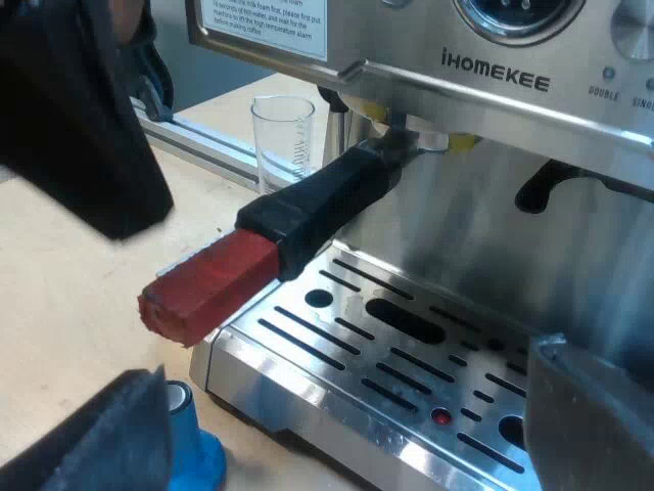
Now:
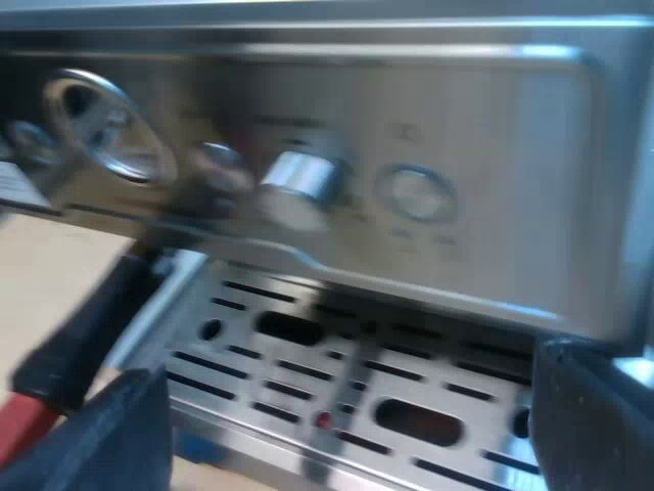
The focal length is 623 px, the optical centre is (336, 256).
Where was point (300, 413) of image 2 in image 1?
[418, 405]
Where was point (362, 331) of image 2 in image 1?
[488, 347]
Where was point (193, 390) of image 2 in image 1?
[294, 347]
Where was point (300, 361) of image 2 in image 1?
[419, 356]
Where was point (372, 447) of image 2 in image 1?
[497, 460]
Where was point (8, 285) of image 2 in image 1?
hidden
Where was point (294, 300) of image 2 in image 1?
[412, 299]
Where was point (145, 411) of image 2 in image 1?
on the gripper
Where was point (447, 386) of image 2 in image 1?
hidden
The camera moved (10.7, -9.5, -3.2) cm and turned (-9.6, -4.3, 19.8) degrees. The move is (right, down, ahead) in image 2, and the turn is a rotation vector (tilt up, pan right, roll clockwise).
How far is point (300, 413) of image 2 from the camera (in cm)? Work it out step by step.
In image 1: (418, 405)
Lens distortion: small
Without the rotation = (418, 405) rotated by (9.6, 4.3, -19.8) degrees = (491, 257)
Parallax in x = 491 - 300 = 191 px
Pixels from centre = 491 - 336 = 155 px
Depth = (focal length * move right - pixels from centre * move ahead) / parallax = (623 * 10.7 - 155 * (-3.2)) / 191 = (6666.1 - (-496)) / 191 = 7162.1 / 191 = 37.5 cm
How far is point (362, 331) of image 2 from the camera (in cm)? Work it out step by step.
In image 1: (488, 347)
Lens distortion: small
Without the rotation = (488, 347) rotated by (9.6, 4.3, -19.8) degrees = (542, 179)
Parallax in x = 542 - 362 = 180 px
Pixels from centre = 542 - 336 = 206 px
Depth = (focal length * move right - pixels from centre * move ahead) / parallax = (623 * 10.7 - 206 * (-3.2)) / 180 = (6666.1 - (-659.2)) / 180 = 7325.3 / 180 = 40.7 cm
